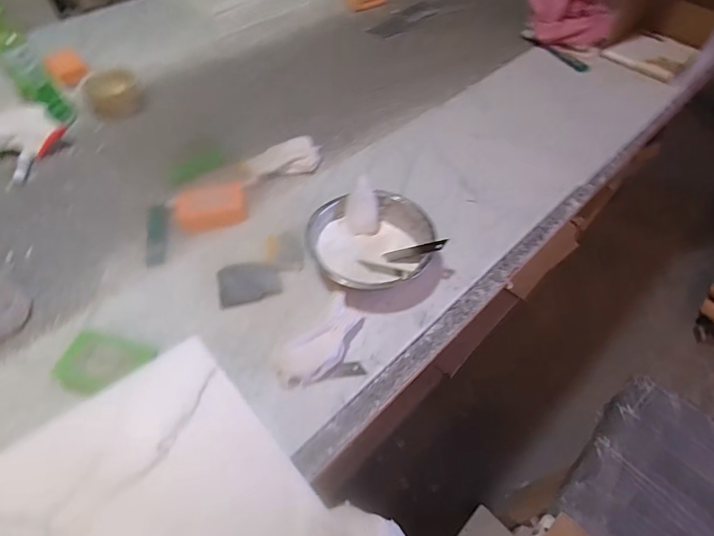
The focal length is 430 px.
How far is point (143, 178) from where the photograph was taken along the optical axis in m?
0.694

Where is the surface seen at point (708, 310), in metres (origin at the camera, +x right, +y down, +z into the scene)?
(1.146, 0.137, 1.404)

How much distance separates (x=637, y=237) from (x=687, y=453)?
140.2 centimetres

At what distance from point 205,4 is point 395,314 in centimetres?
95.3

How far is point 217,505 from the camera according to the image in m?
0.405

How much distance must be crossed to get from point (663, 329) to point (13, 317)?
1.788 meters

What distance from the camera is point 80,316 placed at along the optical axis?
54.1cm

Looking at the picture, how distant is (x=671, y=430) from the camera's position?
0.588 metres

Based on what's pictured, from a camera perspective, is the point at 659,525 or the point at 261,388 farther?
the point at 659,525

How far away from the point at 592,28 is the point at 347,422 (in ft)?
3.096

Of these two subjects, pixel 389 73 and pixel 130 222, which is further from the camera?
pixel 389 73

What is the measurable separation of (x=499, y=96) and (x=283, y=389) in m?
0.671

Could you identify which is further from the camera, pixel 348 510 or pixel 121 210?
pixel 121 210

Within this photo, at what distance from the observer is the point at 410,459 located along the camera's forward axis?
1.158 m

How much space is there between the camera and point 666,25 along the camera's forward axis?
927 millimetres

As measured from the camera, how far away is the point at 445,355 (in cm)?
120.5

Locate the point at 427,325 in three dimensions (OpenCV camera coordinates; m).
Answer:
(0.088, 0.072, 0.536)

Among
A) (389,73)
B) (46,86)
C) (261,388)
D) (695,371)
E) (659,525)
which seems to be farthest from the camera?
(695,371)

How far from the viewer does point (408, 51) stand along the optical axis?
1002 mm

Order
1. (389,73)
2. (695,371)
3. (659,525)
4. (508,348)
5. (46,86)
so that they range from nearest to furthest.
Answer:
(659,525) < (46,86) < (389,73) < (508,348) < (695,371)

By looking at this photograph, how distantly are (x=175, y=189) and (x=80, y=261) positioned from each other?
0.169 meters

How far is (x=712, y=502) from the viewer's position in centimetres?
54.4

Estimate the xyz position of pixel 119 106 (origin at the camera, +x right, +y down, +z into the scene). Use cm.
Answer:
(-42.8, -29.2, 77.9)
